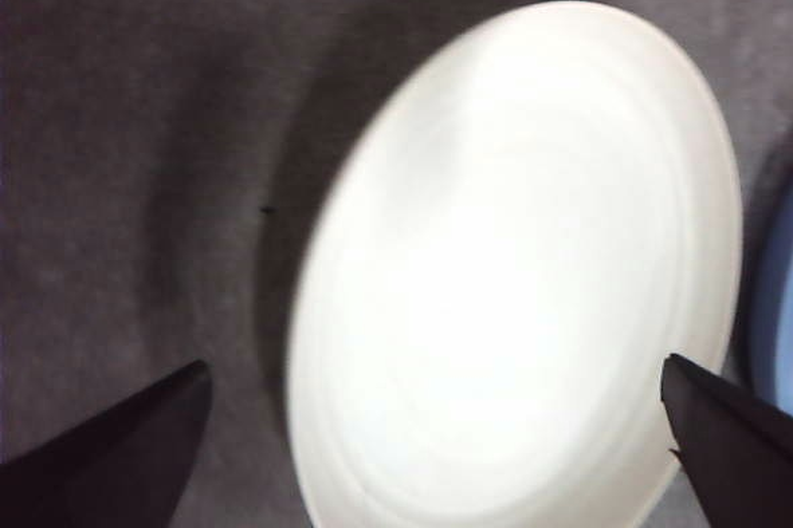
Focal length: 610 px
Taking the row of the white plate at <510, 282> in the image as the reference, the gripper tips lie below it.
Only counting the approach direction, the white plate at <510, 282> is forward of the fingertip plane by 9 centimetres.
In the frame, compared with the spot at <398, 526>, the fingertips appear higher.
